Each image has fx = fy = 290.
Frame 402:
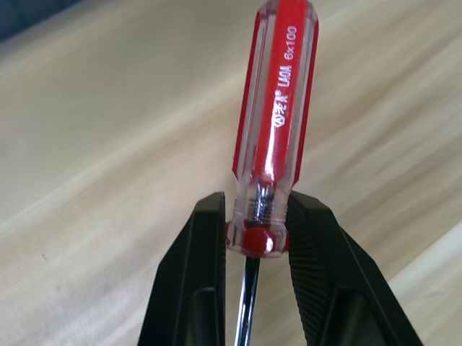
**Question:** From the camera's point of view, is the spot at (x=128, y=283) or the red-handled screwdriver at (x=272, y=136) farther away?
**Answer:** spot at (x=128, y=283)

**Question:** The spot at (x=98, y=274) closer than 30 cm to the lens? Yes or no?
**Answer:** yes

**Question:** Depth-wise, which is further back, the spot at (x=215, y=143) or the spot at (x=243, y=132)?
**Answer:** spot at (x=215, y=143)

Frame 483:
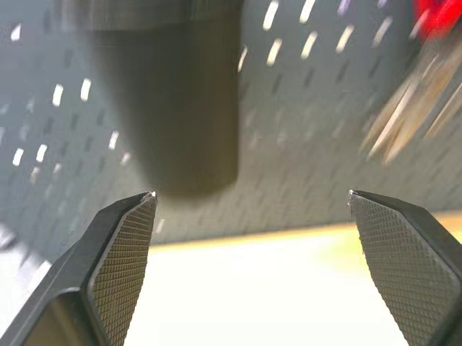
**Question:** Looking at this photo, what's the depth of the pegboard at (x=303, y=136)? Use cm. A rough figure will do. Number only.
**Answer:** 23

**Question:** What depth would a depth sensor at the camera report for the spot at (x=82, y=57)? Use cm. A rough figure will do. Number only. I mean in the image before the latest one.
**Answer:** 19

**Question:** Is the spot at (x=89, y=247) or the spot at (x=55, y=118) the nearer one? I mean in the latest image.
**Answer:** spot at (x=89, y=247)

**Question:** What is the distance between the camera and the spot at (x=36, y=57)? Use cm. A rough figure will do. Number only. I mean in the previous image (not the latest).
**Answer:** 19

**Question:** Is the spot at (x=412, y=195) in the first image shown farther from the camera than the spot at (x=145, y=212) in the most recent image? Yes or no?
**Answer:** yes

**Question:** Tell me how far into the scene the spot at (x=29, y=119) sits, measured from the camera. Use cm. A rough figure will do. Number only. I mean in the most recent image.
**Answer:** 21

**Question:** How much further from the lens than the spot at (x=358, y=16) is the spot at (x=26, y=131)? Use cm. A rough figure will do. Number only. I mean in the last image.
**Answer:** 6

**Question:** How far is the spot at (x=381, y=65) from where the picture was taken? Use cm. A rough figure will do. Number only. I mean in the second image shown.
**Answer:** 18

